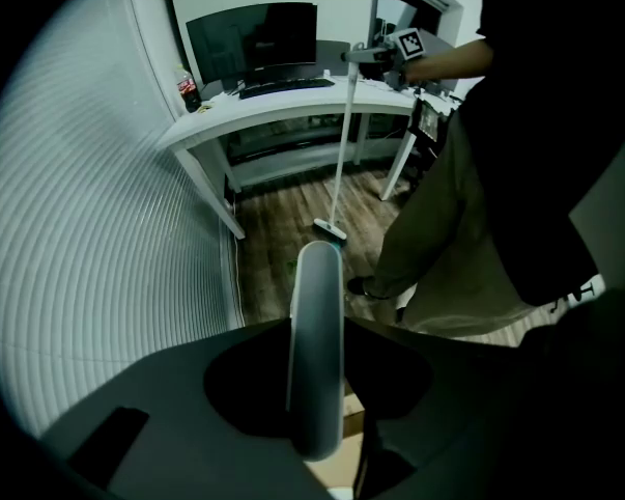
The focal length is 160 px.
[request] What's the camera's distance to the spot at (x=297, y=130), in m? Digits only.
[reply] 1.479
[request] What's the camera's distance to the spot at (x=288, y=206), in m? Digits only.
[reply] 1.131
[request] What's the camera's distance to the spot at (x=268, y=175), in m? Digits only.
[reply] 1.244
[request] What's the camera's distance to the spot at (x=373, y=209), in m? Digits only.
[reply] 1.130
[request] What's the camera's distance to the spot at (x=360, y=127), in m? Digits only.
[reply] 1.022
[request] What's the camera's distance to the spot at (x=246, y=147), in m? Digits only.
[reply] 1.443
